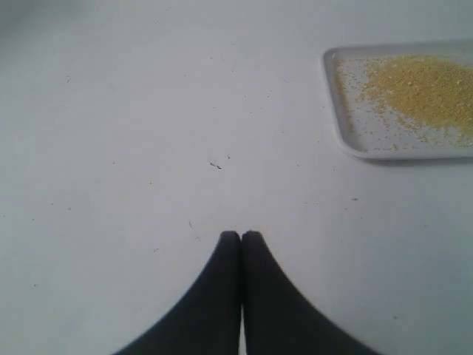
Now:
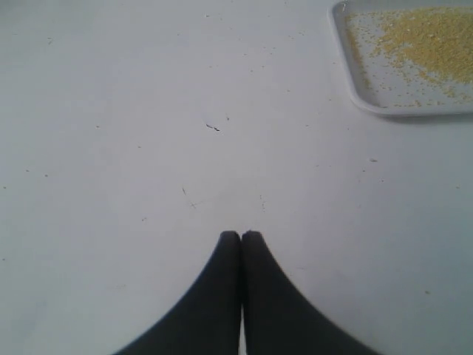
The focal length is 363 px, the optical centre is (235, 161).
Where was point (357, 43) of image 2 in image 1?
[344, 88]
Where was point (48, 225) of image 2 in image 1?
[72, 253]
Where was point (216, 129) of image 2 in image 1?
[219, 167]
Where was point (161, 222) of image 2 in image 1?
[170, 252]
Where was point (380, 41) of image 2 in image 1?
[364, 87]
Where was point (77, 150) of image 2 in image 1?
[96, 184]
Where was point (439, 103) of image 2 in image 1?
[413, 147]
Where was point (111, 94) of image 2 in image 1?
[126, 132]
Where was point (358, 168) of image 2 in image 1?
[341, 206]
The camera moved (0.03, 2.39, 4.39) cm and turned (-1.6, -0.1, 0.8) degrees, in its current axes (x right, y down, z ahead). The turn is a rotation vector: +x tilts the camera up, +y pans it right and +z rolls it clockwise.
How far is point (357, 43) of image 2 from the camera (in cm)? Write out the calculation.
In image 1: (344, 88)
Lens distortion: small
Without the rotation = (344, 88) rotated by (1.6, 0.1, -0.8) degrees = (344, 76)
Parallax in y = 76 - 43 = 33 px
Pixels from centre = 76 - 161 = -85 px
Depth = (focal length * move down - pixels from centre * move ahead) / parallax = (363 * 2.39 - (-85) * 4.39) / 33 = (867.57 - (-373.15)) / 33 = 1240.72 / 33 = 37.6 cm
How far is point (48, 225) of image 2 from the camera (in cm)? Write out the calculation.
In image 1: (72, 253)
Lens distortion: small
Without the rotation = (72, 253) rotated by (1.6, 0.1, -0.8) degrees = (75, 244)
Parallax in x = 75 - 48 = 27 px
Pixels from centre = 75 - 235 = -160 px
Depth = (focal length * move right - pixels from centre * move ahead) / parallax = (363 * 0.03 - (-160) * 4.39) / 27 = (10.89 - (-702.4)) / 27 = 713.29 / 27 = 26.4 cm
